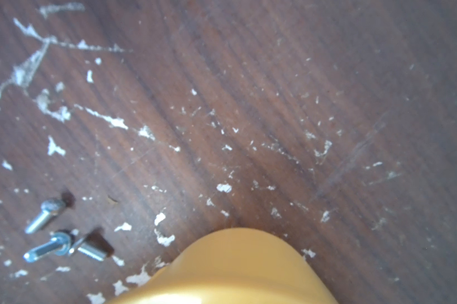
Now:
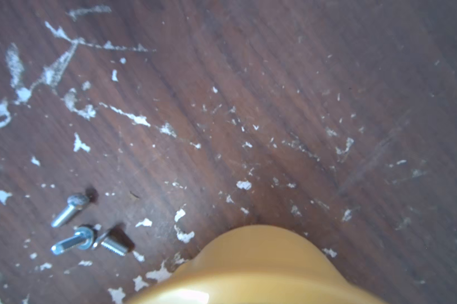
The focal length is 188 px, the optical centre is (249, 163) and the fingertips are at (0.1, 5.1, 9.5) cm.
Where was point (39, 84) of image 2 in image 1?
[9, 84]
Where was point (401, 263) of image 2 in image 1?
[377, 261]
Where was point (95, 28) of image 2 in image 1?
[68, 26]
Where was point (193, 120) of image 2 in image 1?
[172, 122]
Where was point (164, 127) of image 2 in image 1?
[142, 129]
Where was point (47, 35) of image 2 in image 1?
[17, 33]
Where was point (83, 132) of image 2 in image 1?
[58, 135]
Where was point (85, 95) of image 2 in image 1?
[58, 97]
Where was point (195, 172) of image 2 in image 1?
[175, 175]
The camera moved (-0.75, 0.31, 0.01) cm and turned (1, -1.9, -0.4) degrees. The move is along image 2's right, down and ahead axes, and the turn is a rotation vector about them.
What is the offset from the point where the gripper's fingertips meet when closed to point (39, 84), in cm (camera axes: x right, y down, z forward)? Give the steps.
Match in image 1: (9, 84)
Lens distortion: small
With the camera's turn undone = (9, 84) rotated by (-1, 1.9, 0.4) degrees = (27, 89)
Shift in x = 27 - 39 = -12 px
Pixels from centre = 27 - 249 = -222 px
Depth = (focal length * move right - pixels from centre * move ahead) / shift = (188 * (-0.75) - (-222) * 0.01) / (-12) = (-141 - (-2.22)) / (-12) = -138.78 / (-12) = 11.6 cm
Right of the camera ~ -13.0 cm
Down from the camera ~ -4.6 cm
Offset = (right, down, depth) - fingertips = (-13.0, -4.6, 11.6) - (0.1, 5.1, 9.5) = (-13.1, -9.7, 2.1) cm
If I closed now, would that point be between the fingertips? no
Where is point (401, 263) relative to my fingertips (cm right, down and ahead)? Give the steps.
Match in image 1: (377, 261)
Lens distortion: small
With the camera's turn undone = (377, 261) rotated by (-1, 1.9, 0.4) degrees = (387, 269)
Shift in x = 387 - 401 = -14 px
Pixels from centre = 387 - 249 = 138 px
Depth = (focal length * move right - pixels from centre * move ahead) / shift = (188 * (-0.75) - 138 * 0.01) / (-14) = (-141 - 1.38) / (-14) = -142.38 / (-14) = 10.2 cm
Right of the camera ~ 8.3 cm
Down from the camera ~ 5.0 cm
Offset = (right, down, depth) - fingertips = (8.3, 5.0, 10.2) - (0.1, 5.1, 9.5) = (8.2, -0.1, 0.7) cm
If I closed now, would that point be between the fingertips? no
